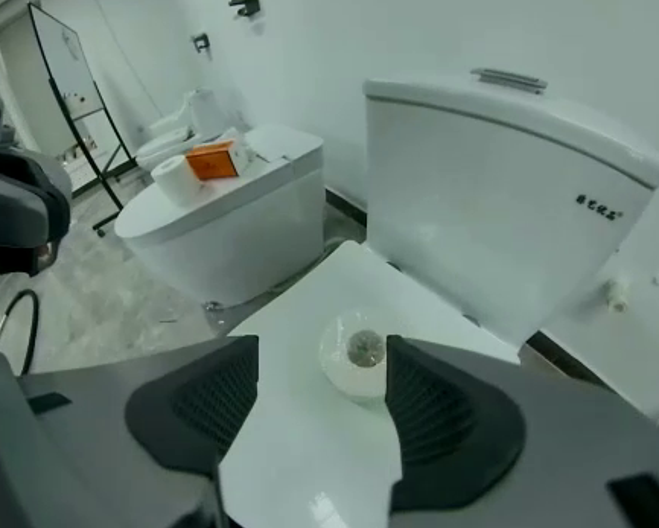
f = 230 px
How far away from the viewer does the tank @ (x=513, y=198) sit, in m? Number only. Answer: 0.204
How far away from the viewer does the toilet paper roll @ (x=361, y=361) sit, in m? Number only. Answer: 0.226
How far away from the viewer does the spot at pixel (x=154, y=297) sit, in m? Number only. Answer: 0.884
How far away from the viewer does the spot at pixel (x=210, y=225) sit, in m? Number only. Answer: 0.567
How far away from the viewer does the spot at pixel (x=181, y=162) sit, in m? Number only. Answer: 0.481
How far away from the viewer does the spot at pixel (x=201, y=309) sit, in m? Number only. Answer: 0.841
